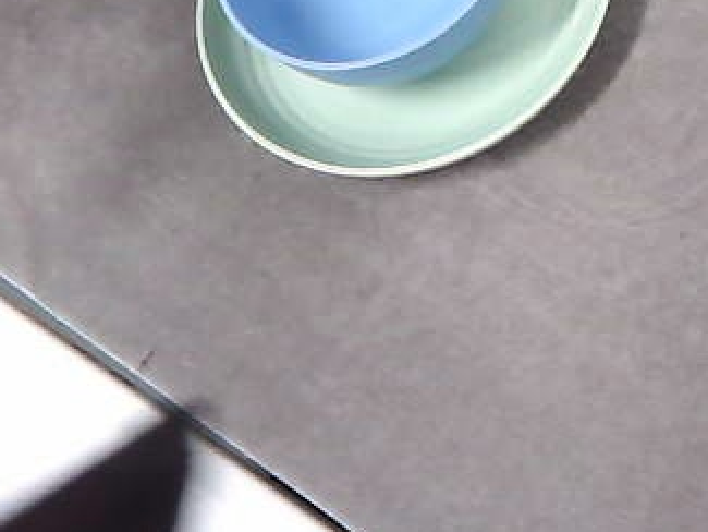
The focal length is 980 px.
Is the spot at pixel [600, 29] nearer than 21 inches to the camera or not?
yep
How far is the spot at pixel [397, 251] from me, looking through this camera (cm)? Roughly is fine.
43
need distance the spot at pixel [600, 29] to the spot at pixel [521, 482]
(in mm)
200
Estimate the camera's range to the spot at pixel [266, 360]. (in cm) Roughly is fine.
43
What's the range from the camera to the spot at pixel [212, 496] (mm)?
425
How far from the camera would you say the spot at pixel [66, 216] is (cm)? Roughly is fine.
49
